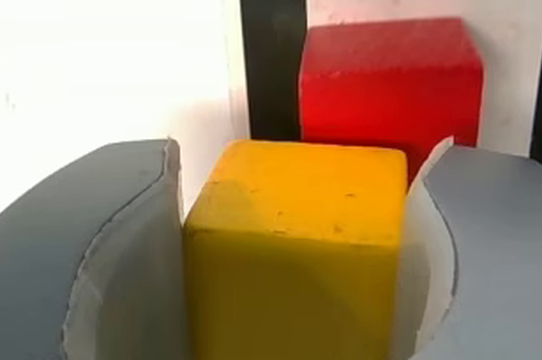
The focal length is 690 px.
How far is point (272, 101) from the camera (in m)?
0.20
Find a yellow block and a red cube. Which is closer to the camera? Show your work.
Yellow block: at (260, 311), depth ≈ 12.7 cm
Red cube: at (389, 85), depth ≈ 15.0 cm
Comparison: 12.7 < 15.0
Answer: yellow block
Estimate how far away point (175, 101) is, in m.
0.21
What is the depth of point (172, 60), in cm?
20.4
